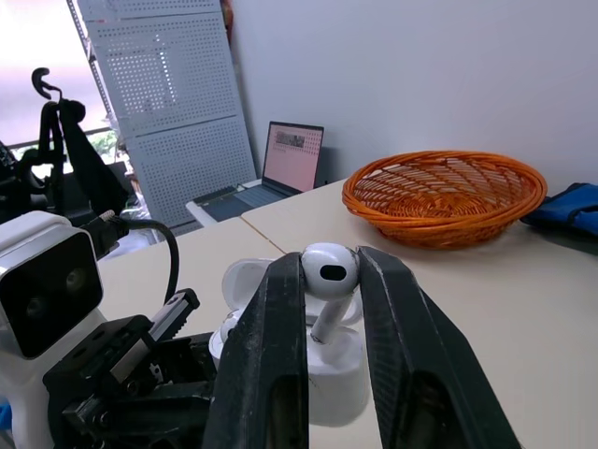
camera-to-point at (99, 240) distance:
7 inches.
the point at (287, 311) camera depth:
3 inches.
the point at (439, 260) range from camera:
19 inches.
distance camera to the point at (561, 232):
20 inches.
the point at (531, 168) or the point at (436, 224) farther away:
The point at (531, 168).
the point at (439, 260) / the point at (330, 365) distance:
17 inches.
